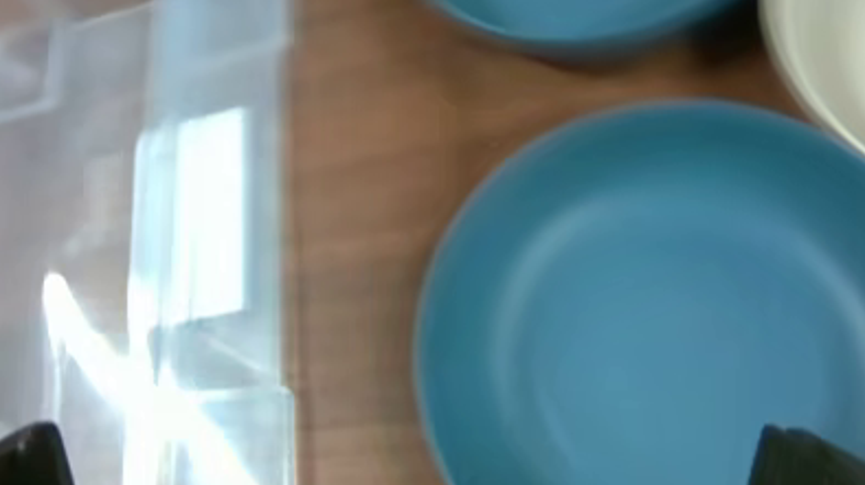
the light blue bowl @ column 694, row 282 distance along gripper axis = 20cm.
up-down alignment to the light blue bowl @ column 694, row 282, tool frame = 9cm down.
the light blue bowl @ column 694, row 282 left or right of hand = Right.
